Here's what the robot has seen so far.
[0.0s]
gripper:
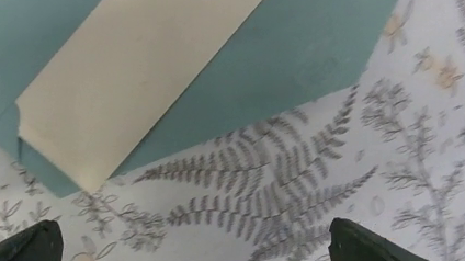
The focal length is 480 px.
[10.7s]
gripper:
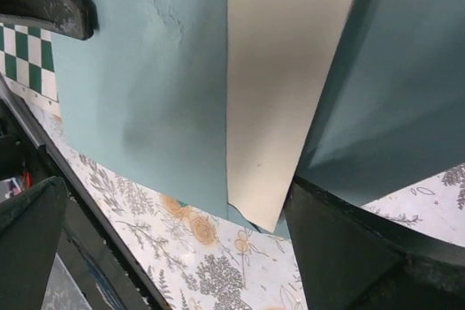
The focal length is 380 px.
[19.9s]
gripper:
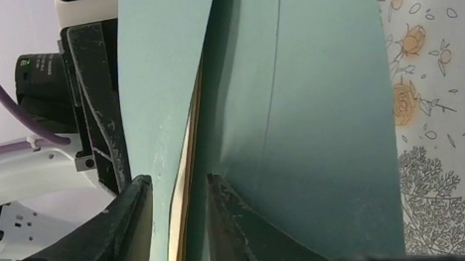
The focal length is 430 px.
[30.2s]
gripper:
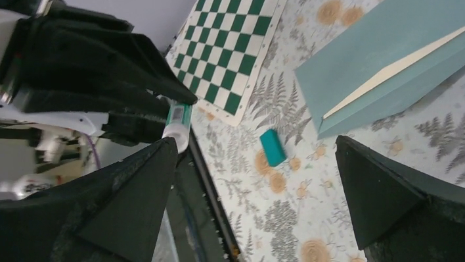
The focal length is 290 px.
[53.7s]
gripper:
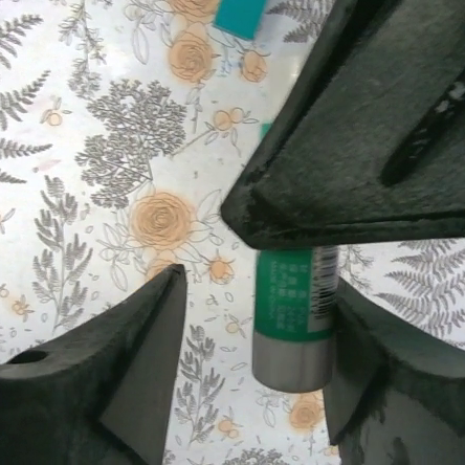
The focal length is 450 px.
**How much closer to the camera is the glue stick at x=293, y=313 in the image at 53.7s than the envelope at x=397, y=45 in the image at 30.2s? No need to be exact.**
23 cm

